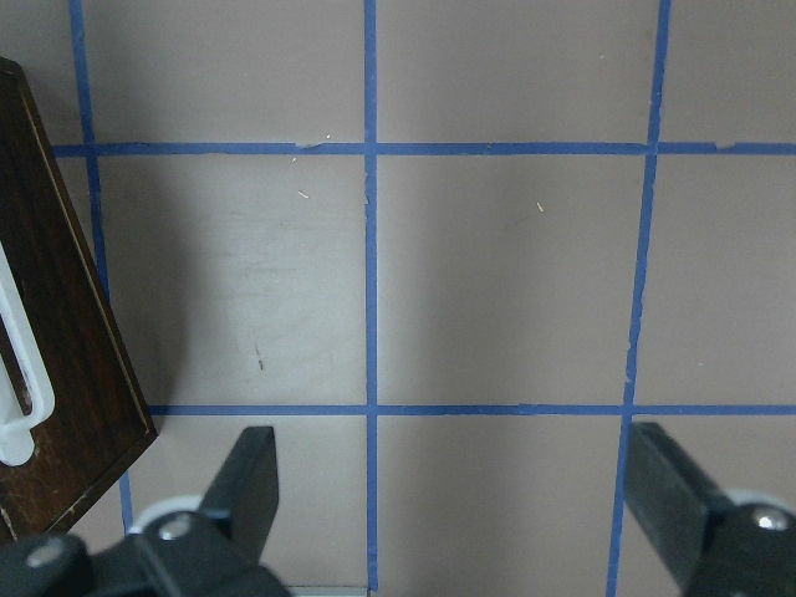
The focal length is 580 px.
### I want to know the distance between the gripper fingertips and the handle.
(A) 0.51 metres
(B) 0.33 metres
B

